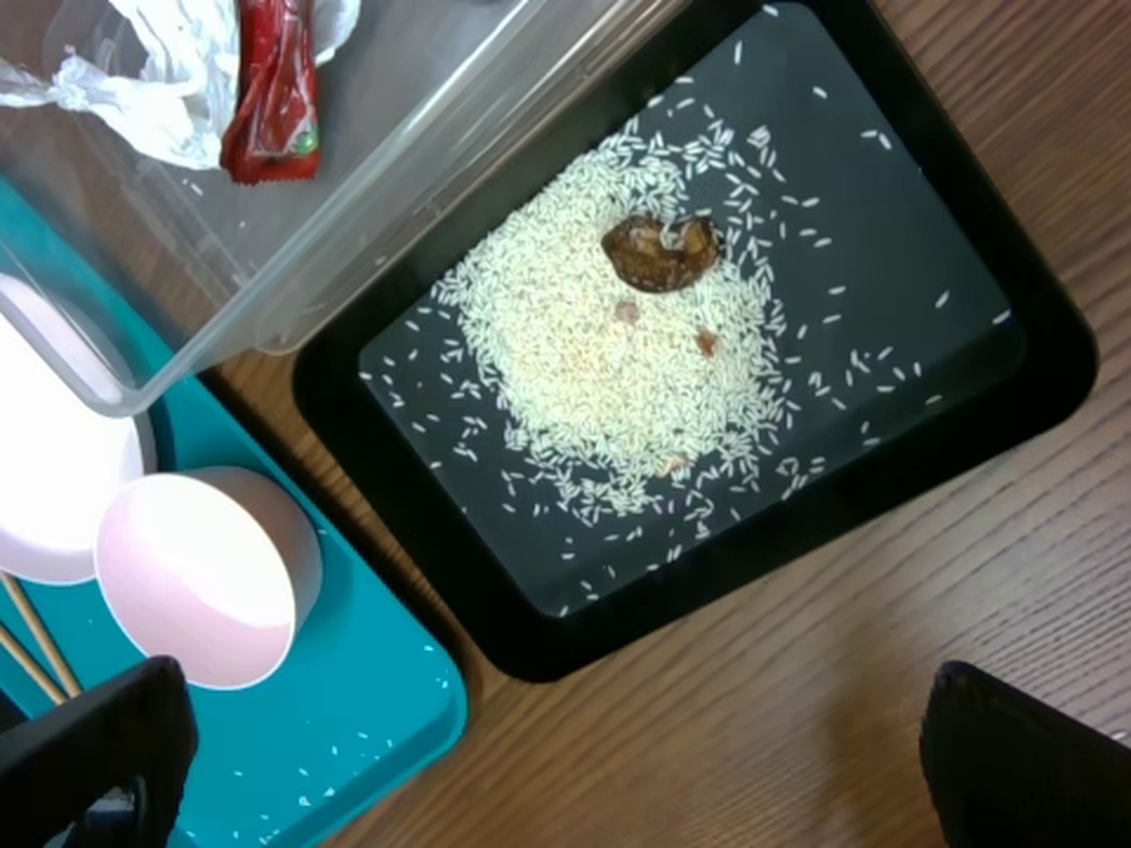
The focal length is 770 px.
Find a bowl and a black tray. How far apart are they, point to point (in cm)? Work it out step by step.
Bowl: pixel (208, 550), depth: about 41.4 cm
Black tray: pixel (552, 608), depth: about 38.1 cm
Difference across the image: about 18.8 cm
Depth difference = 41.4 - 38.1 = 3.3 cm
Distance = sqrt(difference across the image^2 + depth difference^2) = sqrt(18.8^2 + 3.3^2) = 19.1 cm
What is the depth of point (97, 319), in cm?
39.0
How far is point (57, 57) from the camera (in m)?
0.347
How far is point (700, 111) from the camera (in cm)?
29.3
